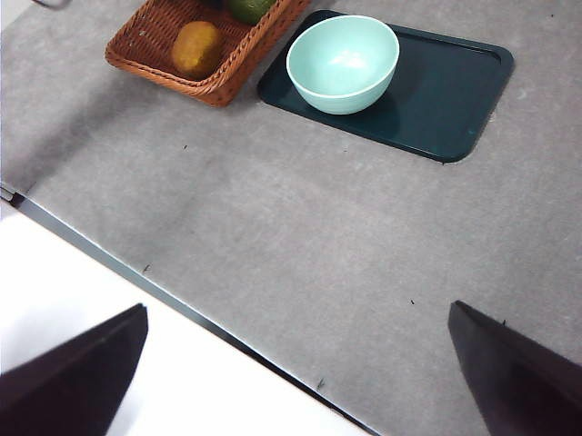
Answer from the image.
**Can you tell how far pixel (x=226, y=153) is from the camera (meters)?**
roughly 0.487 m

**What's the depth of pixel (x=477, y=212) in this frame (meters)?**
roughly 0.392 m

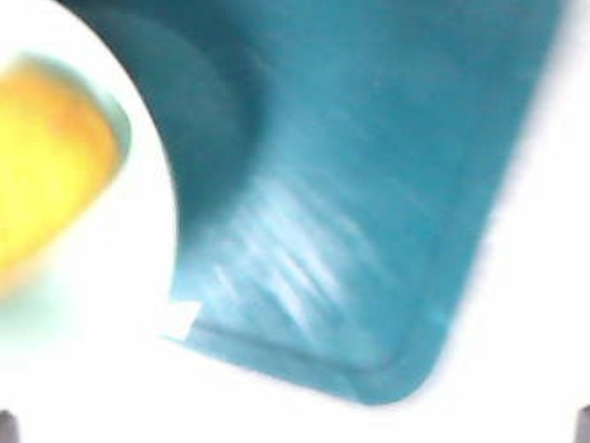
**Can you tell how far pixel (x=486, y=125) is from the camera (meters)?**
roughly 0.250 m

**What's the depth of pixel (x=41, y=340) in this frame (meters)?**
roughly 0.250 m

